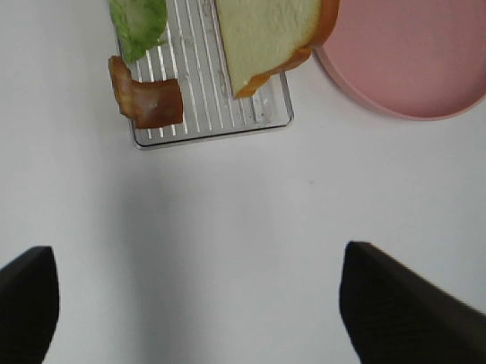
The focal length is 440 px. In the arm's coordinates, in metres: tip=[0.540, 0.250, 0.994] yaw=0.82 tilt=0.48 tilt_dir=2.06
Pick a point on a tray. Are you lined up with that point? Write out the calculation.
Tray: at (191, 56)
Spot straight below the gripper: (139, 222)
Gap right in the image ≈ 0.043 m
Gap up in the image ≈ 0.151 m
Image right, in the arm's axes = (cos(yaw), sin(yaw)) = (cos(0.82), sin(0.82)) = (0.682, 0.731)
Image up, in the arm's axes = (-sin(yaw), cos(yaw)) = (-0.731, 0.682)
Move = gap right × image right + gap up × image up = 0.043 × (0.682, 0.731) + 0.151 × (-0.731, 0.682) = (-0.081, 0.134) m
Goal = tip + move = (0.540, 0.250) + (-0.081, 0.134) = (0.459, 0.384) m
Length of the move = √((-0.081)² + 0.134²) = 0.157 m
Lined up (within 0.02 m)? 0.157 ≥ 0.02, so no
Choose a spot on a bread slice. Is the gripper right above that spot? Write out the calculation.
Bread slice: at (276, 7)
Spot straight below the gripper: (139, 222)
Gap right in the image ≈ 0.092 m
Gap up in the image ≈ 0.164 m
Image right, in the arm's axes = (cos(yaw), sin(yaw)) = (cos(0.82), sin(0.82)) = (0.682, 0.731)
Image up, in the arm's axes = (-sin(yaw), cos(yaw)) = (-0.731, 0.682)
Move = gap right × image right + gap up × image up = 0.092 × (0.682, 0.731) + 0.164 × (-0.731, 0.682) = (-0.057, 0.179) m
Goal = tip + move = (0.540, 0.250) + (-0.057, 0.179) = (0.483, 0.429) m
Length of the move = √((-0.057)² + 0.179²) = 0.188 m
Lined up (within 0.02 m)? 0.188 ≥ 0.02, so no
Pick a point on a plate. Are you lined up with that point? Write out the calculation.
Plate: at (403, 50)
Spot straight below the gripper: (139, 222)
Gap right in the image ≈ 0.255 m
Gap up in the image ≈ 0.171 m
Image right, in the arm's axes = (cos(yaw), sin(yaw)) = (cos(0.82), sin(0.82)) = (0.682, 0.731)
Image up, in the arm's axes = (-sin(yaw), cos(yaw)) = (-0.731, 0.682)
Move = gap right × image right + gap up × image up = 0.255 × (0.682, 0.731) + 0.171 × (-0.731, 0.682) = (0.049, 0.303) m
Goal = tip + move = (0.540, 0.250) + (0.049, 0.303) = (0.589, 0.553) m
Length of the move = √(0.049² + 0.303²) = 0.307 m
Lined up (within 0.02 m)? 0.307 ≥ 0.02, so no
